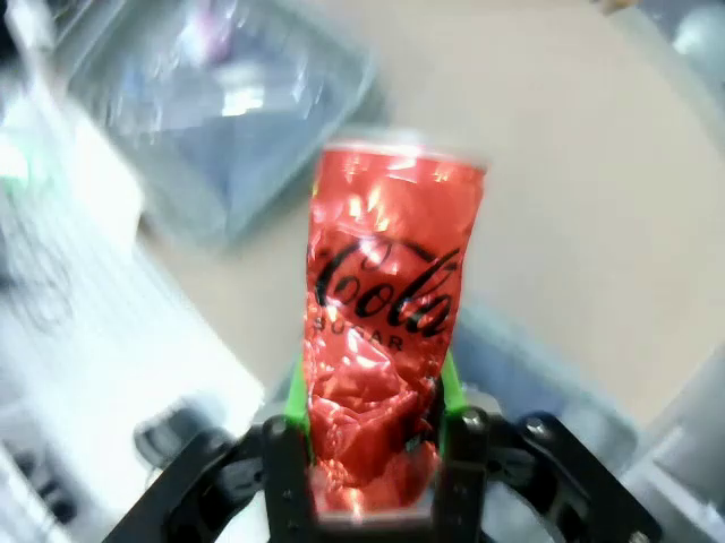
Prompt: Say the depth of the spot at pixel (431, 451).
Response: 120mm.

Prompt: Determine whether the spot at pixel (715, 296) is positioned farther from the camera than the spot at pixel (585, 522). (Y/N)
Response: Y.

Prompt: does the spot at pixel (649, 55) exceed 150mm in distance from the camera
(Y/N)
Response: Y.

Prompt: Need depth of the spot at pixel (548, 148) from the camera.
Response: 362mm.

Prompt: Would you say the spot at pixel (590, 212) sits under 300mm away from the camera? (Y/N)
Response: N.

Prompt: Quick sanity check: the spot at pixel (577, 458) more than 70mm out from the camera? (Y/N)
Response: Y.

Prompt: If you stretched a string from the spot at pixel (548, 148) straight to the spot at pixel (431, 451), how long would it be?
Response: 344mm.

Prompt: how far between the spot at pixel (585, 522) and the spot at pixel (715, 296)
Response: 464mm.

